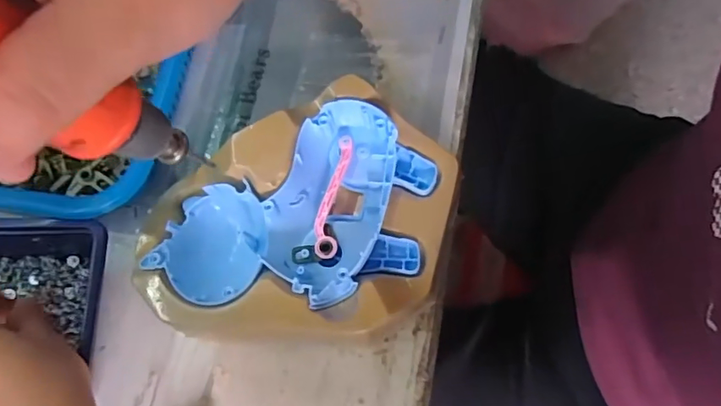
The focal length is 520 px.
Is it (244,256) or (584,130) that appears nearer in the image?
(244,256)

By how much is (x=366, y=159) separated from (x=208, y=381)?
172 mm

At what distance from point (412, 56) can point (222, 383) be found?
0.269 m

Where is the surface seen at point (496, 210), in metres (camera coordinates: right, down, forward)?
(0.145, 0.008, 0.551)

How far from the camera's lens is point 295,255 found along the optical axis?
1.031 feet

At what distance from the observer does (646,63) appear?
1.157m

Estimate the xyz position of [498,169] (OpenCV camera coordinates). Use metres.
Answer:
(0.149, -0.036, 0.557)

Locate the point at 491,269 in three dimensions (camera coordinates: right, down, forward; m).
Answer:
(0.235, 0.120, 0.930)

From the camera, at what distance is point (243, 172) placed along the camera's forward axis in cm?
31.4

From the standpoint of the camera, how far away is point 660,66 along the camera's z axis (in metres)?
1.144

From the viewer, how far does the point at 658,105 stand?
1138mm

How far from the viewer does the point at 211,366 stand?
12.87 inches

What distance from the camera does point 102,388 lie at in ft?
1.066

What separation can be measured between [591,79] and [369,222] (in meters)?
1.074

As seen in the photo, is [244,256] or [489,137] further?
[489,137]

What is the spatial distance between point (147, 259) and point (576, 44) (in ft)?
3.799

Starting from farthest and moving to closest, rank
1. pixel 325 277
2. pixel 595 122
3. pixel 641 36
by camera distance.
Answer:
pixel 641 36
pixel 595 122
pixel 325 277

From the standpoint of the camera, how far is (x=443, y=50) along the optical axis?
0.394 metres

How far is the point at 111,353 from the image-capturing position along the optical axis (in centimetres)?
33.3

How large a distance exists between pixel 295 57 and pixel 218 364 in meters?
0.227

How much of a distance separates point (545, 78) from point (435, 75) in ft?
0.741

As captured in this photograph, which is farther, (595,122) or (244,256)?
(595,122)

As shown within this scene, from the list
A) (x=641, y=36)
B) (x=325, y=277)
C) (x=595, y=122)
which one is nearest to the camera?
(x=325, y=277)
